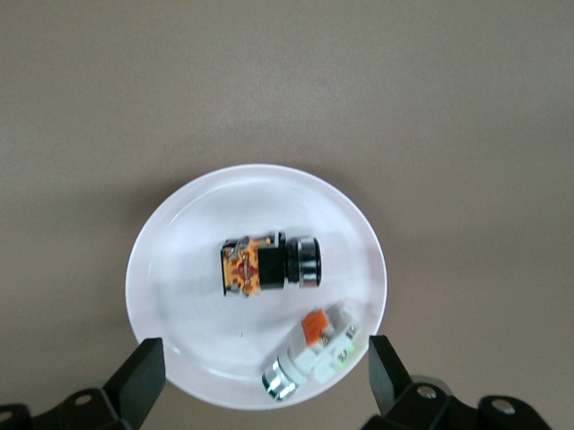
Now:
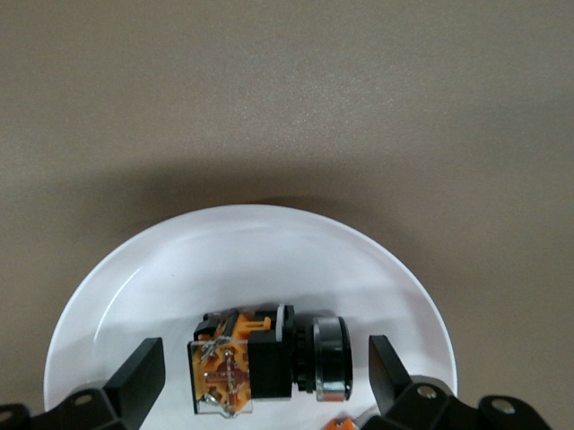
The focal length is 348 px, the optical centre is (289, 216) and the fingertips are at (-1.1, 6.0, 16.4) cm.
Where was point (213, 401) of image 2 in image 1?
[236, 287]
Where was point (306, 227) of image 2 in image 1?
[295, 182]
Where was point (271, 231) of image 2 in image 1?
[271, 184]
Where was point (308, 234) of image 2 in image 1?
[296, 186]
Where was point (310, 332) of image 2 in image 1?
[295, 246]
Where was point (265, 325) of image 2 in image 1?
[267, 242]
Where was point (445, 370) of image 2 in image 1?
[380, 285]
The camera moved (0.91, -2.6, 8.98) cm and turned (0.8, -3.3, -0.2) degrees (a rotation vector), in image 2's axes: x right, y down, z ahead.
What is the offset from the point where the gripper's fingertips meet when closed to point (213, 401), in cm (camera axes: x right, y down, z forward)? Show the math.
In image 1: (236, 287)
Lens distortion: small
Corrected for the turn = (236, 287) rotated by (-0.8, 3.3, 0.2) degrees = (256, 291)
Shift in y = 291 - 401 = -110 px
Pixels from centre = 291 - 216 = 75 px
Depth = (focal length * move down - pixels from centre * move ahead) / shift = (348 * (-2.6) - 75 * 8.98) / (-110) = (-904.8 - 673.5) / (-110) = -1578.3 / (-110) = 14.3 cm
Right of the camera: about -3.1 cm
Down from the camera: about 7.7 cm
Offset = (right, down, depth) - fingertips = (-3.1, 7.7, 14.3) - (-1.1, 6.0, 16.4) = (-2.0, 1.7, -2.1) cm
Would closing now pinch that exact spot? maybe
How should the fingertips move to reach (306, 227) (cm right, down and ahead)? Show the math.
In image 1: (295, 182)
Lens distortion: small
Corrected for the turn = (295, 182) rotated by (-0.8, 3.3, 0.2) degrees = (315, 187)
Shift in y = 187 - 227 = -40 px
Pixels from centre = 187 - 216 = -29 px
Depth = (focal length * move down - pixels from centre * move ahead) / shift = (348 * (-2.6) - (-29) * 8.98) / (-40) = (-904.8 - (-260.42)) / (-40) = -644.38 / (-40) = 16.1 cm
Right of the camera = (x - centre x) * depth / focal length = (306 - 289) * 16.1 / 348 = 0.8 cm
Down from the camera = (y - centre y) * depth / focal length = (227 - 216) * 16.1 / 348 = 0.5 cm
Offset = (right, down, depth) - fingertips = (0.8, 0.5, 16.1) - (-1.1, 6.0, 16.4) = (1.9, -5.5, -0.3) cm
Would closing now pinch that exact spot? no
